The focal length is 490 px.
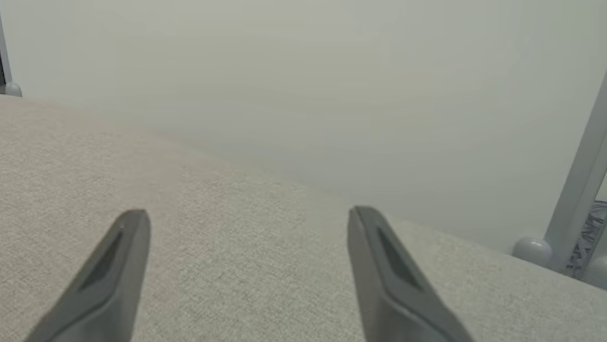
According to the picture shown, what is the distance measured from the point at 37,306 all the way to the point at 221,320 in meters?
0.088

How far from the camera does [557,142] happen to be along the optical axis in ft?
1.781

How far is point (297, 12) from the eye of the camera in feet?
1.987

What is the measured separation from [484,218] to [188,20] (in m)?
0.464

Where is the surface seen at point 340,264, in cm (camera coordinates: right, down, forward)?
(2.1, 5.4, 29.7)

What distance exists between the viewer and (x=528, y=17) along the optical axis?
1.662ft

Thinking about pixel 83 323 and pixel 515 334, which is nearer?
pixel 83 323

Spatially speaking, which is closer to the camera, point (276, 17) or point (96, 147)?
point (96, 147)

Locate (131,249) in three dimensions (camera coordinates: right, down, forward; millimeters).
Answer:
(-32, 15, 90)

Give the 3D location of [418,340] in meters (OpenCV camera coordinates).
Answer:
(0.017, 0.026, 0.080)

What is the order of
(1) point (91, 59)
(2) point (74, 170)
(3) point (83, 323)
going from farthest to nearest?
(1) point (91, 59)
(2) point (74, 170)
(3) point (83, 323)

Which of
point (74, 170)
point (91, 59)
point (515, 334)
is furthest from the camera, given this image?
point (91, 59)

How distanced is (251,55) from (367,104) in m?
0.171

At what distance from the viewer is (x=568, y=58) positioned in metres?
0.508

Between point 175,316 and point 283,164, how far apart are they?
476 mm

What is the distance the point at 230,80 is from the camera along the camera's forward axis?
0.688 metres

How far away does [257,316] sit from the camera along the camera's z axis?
241 mm

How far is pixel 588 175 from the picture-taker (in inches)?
21.56

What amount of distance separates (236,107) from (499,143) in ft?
1.120

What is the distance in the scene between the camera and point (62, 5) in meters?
0.778

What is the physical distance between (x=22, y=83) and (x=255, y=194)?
769 millimetres

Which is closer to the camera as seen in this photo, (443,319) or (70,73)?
(443,319)

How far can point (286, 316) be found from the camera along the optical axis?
0.803 ft
